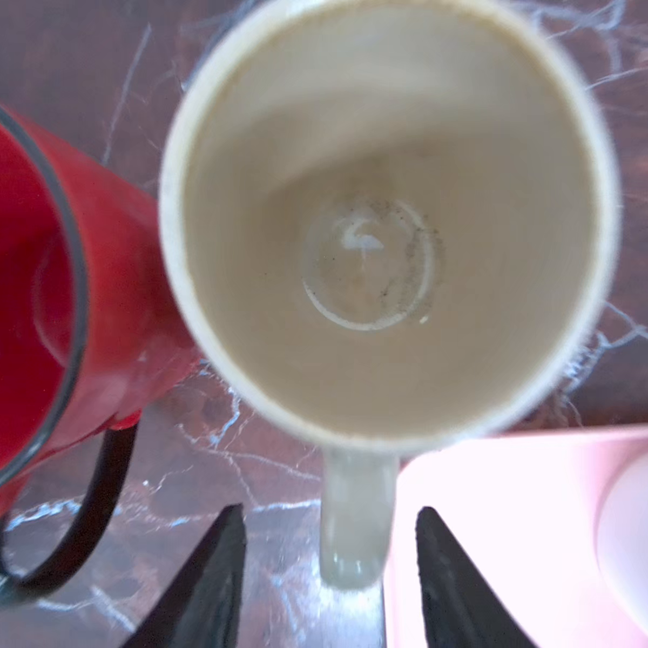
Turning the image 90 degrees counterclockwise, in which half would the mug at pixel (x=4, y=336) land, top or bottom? bottom
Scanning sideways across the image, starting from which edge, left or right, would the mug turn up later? right
